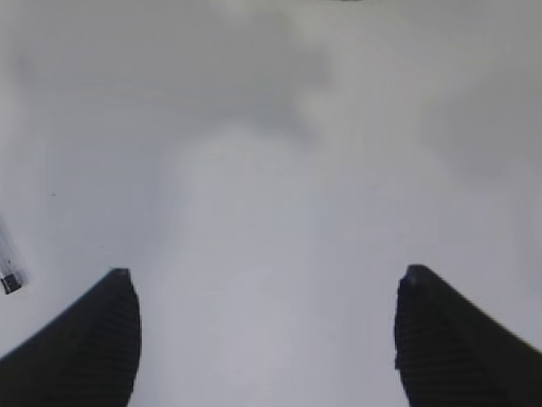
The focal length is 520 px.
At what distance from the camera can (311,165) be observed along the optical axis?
0.946 ft

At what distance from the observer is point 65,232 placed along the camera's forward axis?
27.7 cm

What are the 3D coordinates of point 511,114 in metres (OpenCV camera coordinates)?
(0.138, -0.051, 0.298)

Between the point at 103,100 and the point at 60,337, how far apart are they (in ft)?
0.685

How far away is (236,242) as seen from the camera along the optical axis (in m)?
0.287

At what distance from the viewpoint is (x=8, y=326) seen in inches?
10.93

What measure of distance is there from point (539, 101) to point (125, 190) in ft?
0.785

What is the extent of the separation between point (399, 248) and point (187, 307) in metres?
0.122

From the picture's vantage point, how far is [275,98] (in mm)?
284

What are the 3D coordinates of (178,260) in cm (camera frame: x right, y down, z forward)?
(-5.0, 3.1, 28.4)

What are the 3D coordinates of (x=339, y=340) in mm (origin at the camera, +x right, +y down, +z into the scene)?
(38, 76, 296)

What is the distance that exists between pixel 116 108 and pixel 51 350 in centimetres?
21.0

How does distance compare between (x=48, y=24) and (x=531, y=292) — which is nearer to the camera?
(x=48, y=24)

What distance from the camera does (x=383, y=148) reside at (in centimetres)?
29.2

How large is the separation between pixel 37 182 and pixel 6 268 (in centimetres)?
4.7

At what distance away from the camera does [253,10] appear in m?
0.279

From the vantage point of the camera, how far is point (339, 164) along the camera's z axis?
0.290 metres

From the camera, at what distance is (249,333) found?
0.291 m

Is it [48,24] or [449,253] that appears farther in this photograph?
[449,253]

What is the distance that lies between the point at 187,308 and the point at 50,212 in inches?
3.50
